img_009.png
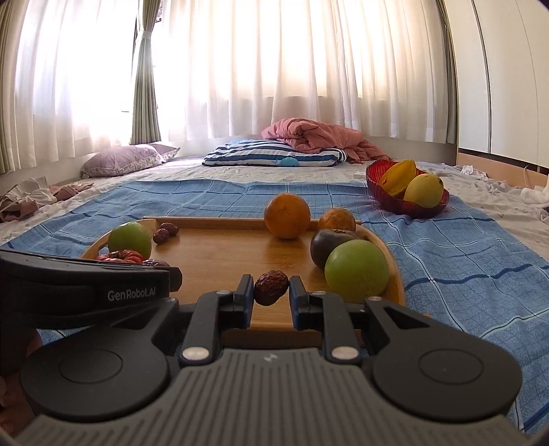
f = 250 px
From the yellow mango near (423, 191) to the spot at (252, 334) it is 0.5 m.
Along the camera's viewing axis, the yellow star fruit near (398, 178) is 0.5 m out.
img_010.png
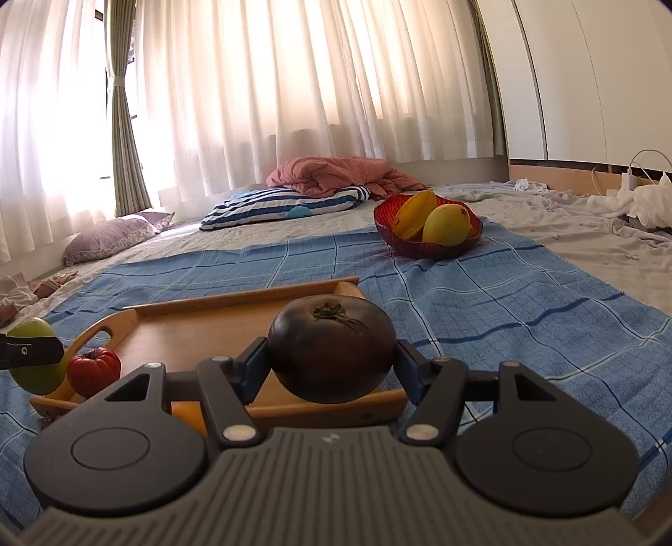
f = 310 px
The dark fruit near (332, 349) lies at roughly 0.1 m from the camera.
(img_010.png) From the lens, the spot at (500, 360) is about 0.2 m away.
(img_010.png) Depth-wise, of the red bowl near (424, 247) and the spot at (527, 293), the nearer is the spot at (527, 293).
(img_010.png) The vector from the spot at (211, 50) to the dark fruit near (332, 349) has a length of 2.0 m.
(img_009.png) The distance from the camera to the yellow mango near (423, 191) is 0.5 m.
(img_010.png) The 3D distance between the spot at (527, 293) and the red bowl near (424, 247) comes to 0.2 m.
